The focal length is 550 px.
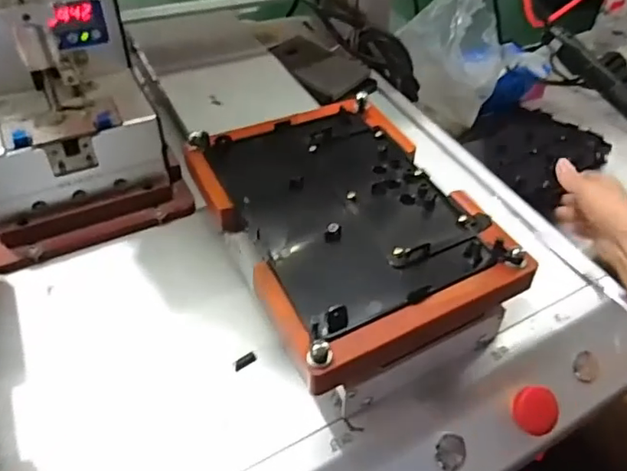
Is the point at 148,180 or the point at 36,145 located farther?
the point at 148,180

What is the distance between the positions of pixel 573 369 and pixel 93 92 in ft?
1.331

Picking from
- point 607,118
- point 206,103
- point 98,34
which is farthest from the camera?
point 607,118

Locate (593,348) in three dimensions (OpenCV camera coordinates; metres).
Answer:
(0.203, 0.082, 0.387)

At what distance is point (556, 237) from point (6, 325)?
0.407 meters

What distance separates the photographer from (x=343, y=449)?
0.328 meters

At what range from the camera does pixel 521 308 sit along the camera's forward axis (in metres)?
0.393

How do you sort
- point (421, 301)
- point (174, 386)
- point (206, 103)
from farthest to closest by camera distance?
point (206, 103)
point (174, 386)
point (421, 301)

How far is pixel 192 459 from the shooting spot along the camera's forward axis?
12.90 inches

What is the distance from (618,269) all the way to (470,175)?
0.154 meters

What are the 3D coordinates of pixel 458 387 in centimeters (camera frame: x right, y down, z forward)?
(9.5, 9.7, 35.6)

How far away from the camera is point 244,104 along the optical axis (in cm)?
51.0

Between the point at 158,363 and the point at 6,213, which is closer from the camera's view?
the point at 158,363

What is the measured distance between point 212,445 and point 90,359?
101 millimetres

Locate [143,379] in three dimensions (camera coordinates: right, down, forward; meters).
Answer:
(-0.101, 0.086, 0.363)

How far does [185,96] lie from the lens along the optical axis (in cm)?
52.8

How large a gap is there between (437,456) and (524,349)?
3.60 inches

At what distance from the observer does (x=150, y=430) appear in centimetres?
34.0

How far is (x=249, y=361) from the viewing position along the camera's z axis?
1.202 feet

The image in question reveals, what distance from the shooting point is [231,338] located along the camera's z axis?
0.377m

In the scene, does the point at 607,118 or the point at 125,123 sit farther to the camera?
the point at 607,118

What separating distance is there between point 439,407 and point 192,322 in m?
0.170

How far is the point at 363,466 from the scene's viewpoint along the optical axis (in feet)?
1.078
